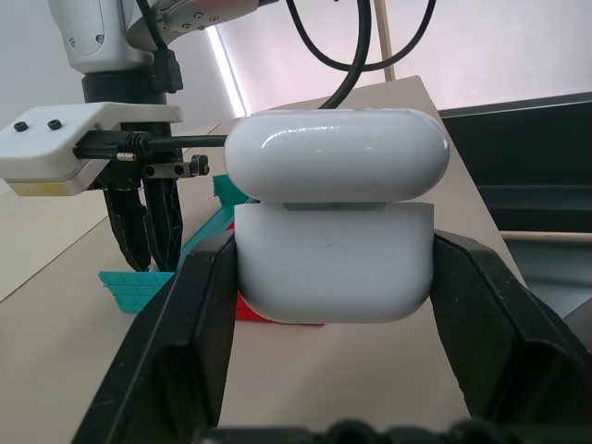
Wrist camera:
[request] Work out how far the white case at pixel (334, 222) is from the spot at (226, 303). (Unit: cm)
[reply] 3.1 centimeters
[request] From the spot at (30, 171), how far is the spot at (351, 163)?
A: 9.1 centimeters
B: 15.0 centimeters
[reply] B
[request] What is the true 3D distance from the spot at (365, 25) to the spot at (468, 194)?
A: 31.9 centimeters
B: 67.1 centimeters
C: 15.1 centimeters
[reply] C
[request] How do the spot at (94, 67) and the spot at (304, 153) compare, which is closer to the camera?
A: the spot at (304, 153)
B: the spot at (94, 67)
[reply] A
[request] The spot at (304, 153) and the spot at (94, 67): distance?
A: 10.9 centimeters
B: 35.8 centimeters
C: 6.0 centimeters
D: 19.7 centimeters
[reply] D
